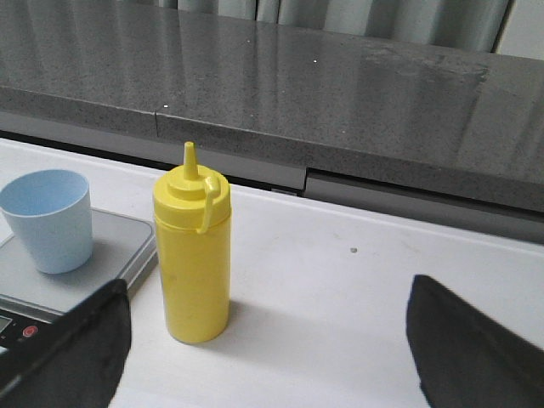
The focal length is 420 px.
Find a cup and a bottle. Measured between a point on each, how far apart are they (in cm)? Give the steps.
Cup: pixel (44, 204), depth ~ 41.2 cm
Bottle: pixel (191, 195), depth ~ 31.1 cm
Difference across the image ~ 16.2 cm
Depth difference = 41.2 - 31.1 = 10.1 cm
Total distance = sqrt(difference across the image**2 + depth difference**2) = sqrt(16.2**2 + 10.1**2) = 19.1 cm
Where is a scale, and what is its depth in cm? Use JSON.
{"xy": [35, 297], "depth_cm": 39.0}
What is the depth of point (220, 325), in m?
0.403
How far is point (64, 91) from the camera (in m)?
0.631
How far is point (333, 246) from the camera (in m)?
0.532
